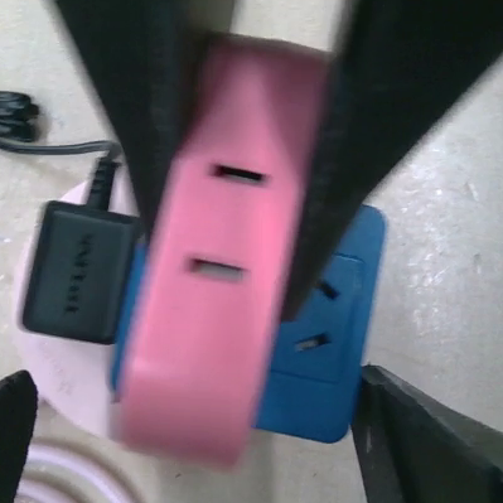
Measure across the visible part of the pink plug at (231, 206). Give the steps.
Actual size ≈ 5.6 cm
Edge pixels: (173, 457), (269, 48)
Size in pixels = √((269 − 173)² + (457 − 48)²) = 420 px
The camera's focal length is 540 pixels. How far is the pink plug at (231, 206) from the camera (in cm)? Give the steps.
Distance from the camera = focal length × actual size / size in pixels = 540 × 5.6 / 420 = 7.2 cm
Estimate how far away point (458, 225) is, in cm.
22.2
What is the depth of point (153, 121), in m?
0.064
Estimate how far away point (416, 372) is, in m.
0.213
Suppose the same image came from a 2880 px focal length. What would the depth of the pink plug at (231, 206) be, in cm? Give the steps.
Distance from the camera = focal length × actual size / size in pixels = 2880 × 5.6 / 420 = 38.4 cm
